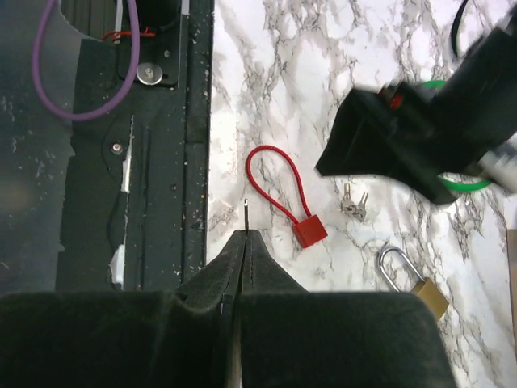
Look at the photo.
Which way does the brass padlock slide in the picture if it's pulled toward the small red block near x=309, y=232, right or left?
Left
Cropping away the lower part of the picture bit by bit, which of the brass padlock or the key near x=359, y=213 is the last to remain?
The key
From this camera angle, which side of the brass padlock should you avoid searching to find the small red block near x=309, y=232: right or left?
Right
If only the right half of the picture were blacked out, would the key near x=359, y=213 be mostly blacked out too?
Yes
